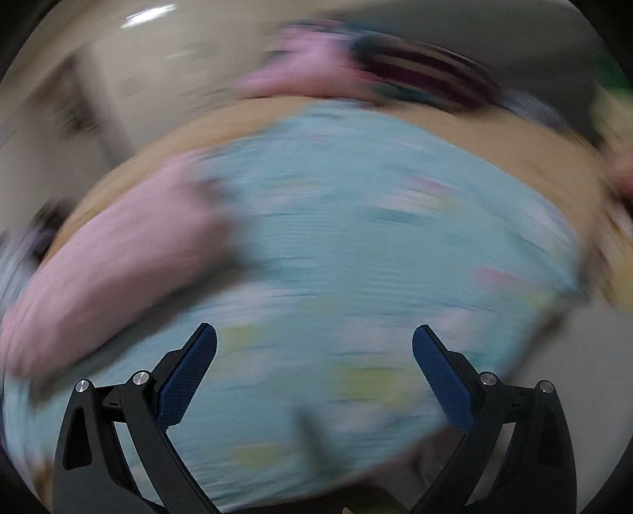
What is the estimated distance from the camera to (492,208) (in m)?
0.219

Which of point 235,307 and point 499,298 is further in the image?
point 235,307

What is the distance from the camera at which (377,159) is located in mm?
355

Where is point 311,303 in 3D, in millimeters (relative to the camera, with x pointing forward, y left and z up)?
(192, 3, -35)

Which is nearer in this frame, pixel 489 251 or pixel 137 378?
pixel 137 378

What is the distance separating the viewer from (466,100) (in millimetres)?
480

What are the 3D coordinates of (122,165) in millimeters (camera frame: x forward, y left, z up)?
(1231, 1388, 679)

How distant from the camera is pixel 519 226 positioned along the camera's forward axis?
0.192 metres

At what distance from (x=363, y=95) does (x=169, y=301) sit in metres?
0.664

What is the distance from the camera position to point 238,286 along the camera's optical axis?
0.731ft

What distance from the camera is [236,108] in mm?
1237

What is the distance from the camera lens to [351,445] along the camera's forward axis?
0.113 metres

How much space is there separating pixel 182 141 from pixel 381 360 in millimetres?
1212

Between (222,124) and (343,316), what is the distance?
1.099 m

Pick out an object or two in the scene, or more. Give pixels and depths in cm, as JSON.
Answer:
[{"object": "garment", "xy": [115, 253], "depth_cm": 18.8}]

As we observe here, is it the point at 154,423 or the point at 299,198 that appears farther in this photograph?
the point at 299,198

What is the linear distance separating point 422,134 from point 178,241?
45.9 centimetres

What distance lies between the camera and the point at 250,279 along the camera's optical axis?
226 millimetres
